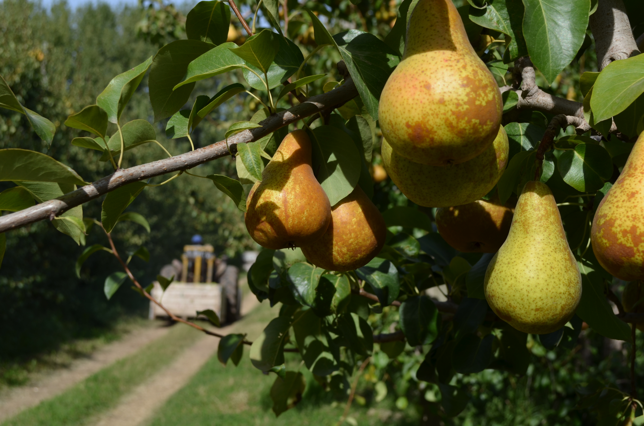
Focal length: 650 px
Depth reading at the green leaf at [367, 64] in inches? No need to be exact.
18 in
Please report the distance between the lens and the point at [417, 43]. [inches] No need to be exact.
17 in
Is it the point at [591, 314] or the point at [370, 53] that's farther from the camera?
the point at [591, 314]
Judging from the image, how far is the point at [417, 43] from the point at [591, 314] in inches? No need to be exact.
11 in
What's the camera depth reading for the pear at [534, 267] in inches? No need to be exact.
18 in
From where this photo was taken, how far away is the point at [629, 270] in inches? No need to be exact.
16 in
